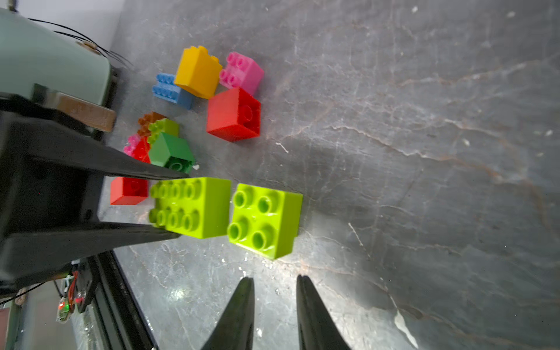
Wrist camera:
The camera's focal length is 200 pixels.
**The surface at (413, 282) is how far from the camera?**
About 11.0 cm from the camera.

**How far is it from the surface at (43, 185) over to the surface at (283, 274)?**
Roughly 16.0 cm.

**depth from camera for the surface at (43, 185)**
About 11.2 cm.

